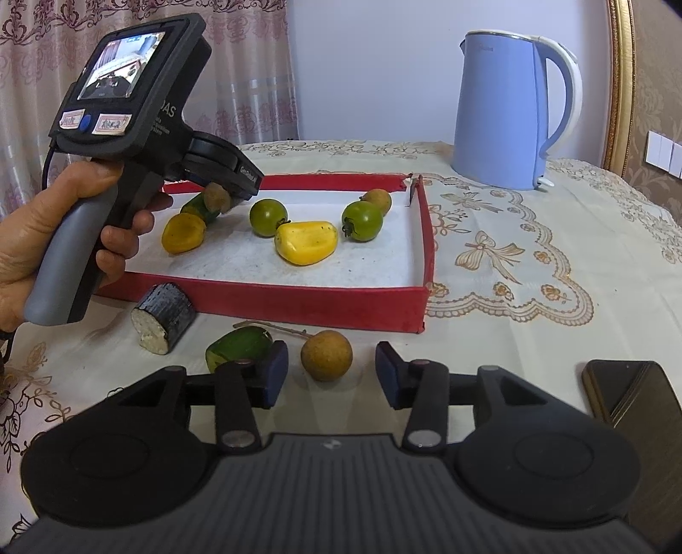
[request] Scanning the photo from left to right, which object comes up first: the green tomato located at (363, 220) or the blue kettle?
[reply] the green tomato
[request] If the blue kettle were moved halfway toward the green tomato located at (363, 220), would it then be right of the green tomato located at (363, 220) in the camera's view?
[reply] yes
